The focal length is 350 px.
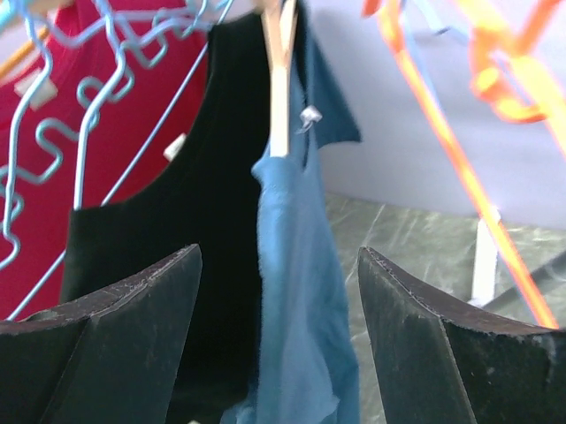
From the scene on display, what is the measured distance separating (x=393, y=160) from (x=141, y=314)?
522 millimetres

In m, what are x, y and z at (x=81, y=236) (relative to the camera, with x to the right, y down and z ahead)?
(-0.120, 0.015, 0.198)

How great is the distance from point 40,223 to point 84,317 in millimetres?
312

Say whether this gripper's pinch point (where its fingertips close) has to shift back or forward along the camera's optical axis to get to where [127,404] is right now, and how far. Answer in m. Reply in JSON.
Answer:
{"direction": "back", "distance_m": 0.065}

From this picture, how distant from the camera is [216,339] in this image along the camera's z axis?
0.312 m

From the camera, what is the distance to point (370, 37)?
39.5 cm

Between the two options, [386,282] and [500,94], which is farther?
[500,94]

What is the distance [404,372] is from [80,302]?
83 millimetres

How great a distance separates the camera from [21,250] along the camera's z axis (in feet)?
1.024

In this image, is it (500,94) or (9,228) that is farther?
(9,228)

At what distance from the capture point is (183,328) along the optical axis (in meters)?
0.125

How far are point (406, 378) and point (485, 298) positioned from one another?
0.527m

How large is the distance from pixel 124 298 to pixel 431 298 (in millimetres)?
78

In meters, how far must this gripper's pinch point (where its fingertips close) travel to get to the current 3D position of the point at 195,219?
0.150

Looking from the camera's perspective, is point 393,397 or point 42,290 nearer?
point 393,397

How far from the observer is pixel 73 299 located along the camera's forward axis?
195 mm

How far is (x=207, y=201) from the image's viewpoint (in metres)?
0.291

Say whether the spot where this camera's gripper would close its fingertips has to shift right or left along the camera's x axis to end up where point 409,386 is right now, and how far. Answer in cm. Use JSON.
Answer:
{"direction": "right", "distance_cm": 3.4}

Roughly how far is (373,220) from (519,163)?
0.242 meters

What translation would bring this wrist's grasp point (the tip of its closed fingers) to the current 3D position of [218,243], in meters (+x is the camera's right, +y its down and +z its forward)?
(-0.058, 0.011, 0.159)

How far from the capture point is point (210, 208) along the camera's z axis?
29.4cm

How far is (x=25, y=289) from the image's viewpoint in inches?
12.98

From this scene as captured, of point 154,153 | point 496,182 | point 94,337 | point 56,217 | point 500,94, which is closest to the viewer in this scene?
point 94,337

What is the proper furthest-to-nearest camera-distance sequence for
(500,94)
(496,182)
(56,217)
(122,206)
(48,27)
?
(496,182)
(56,217)
(48,27)
(122,206)
(500,94)

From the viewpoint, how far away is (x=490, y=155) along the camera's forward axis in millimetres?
492

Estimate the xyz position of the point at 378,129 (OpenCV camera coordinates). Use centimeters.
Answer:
(13.0, -12.0, 51.3)

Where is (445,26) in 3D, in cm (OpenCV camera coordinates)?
(16.2, -19.1, 35.8)
